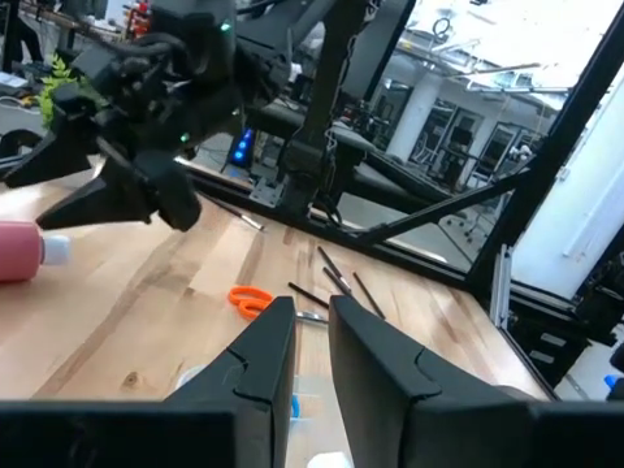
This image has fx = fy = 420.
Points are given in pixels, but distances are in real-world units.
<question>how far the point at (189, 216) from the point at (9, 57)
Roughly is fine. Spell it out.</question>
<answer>Four hundred forty-two centimetres</answer>
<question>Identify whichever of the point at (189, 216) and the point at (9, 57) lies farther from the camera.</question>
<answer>The point at (9, 57)</answer>
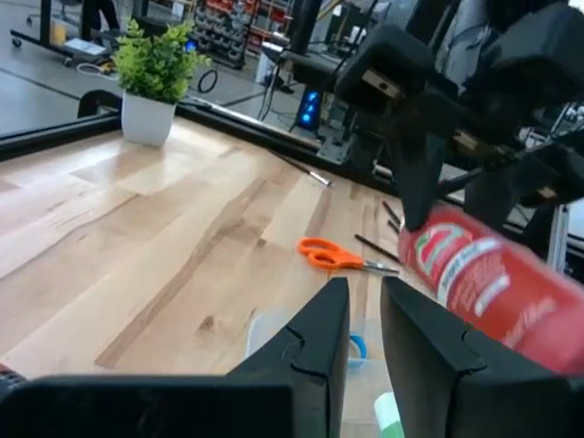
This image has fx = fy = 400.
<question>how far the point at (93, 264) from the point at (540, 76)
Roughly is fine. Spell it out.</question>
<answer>Thirty-five centimetres</answer>
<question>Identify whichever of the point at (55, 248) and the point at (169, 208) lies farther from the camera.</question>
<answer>The point at (169, 208)</answer>
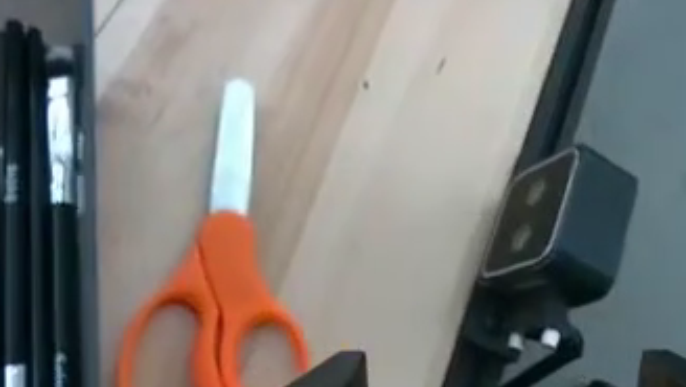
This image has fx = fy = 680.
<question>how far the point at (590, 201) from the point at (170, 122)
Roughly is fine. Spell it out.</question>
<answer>Fourteen centimetres</answer>
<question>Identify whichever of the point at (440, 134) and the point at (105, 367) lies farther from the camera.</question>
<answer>The point at (440, 134)</answer>
